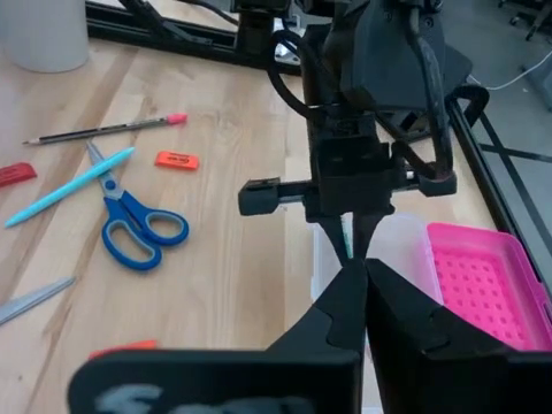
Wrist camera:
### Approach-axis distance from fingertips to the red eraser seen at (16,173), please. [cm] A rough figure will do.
27

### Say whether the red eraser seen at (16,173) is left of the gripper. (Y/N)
Y

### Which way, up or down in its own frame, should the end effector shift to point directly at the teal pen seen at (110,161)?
down

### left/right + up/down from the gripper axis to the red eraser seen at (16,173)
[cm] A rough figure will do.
left: 33; down: 4

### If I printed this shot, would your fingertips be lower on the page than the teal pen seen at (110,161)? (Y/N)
Y

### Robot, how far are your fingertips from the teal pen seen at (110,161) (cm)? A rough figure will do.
40

